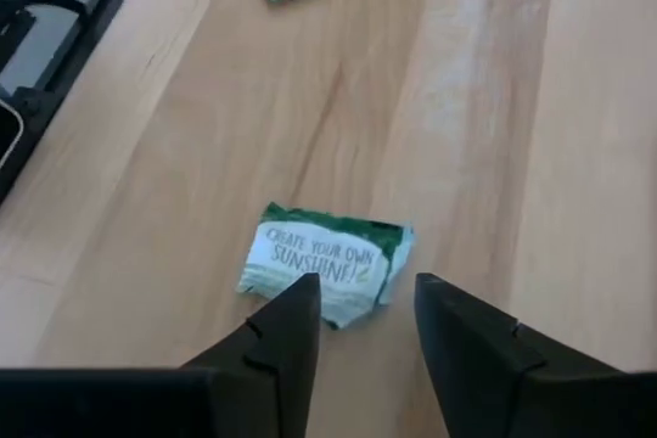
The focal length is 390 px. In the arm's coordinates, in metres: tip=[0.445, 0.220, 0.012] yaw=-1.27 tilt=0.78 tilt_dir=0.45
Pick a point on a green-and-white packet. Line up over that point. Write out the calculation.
Green-and-white packet: pixel (323, 258)
Spot straight below the gripper: (368, 296)
Gap right in the picture: about -0.014 m
Gap up in the picture: about 0.013 m
Picture right, in the arm's axes = (cos(yaw), sin(yaw)) = (cos(-1.27), sin(-1.27)) = (0.296, -0.955)
Picture up, in the arm's axes = (-sin(yaw), cos(yaw)) = (0.955, 0.296)
Move = gap right * picture right + gap up * picture up = -0.014 * (0.296, -0.955) + 0.013 * (0.955, 0.296) = (0.008, 0.017) m
Goal = tip + move = (0.445, 0.220) + (0.008, 0.017) = (0.453, 0.237) m
Length of the move = sqrt(0.008^2 + 0.017^2) = 0.019 m
Lined up before moving (within 0.02 m)? 0.019 < 0.02, so yes
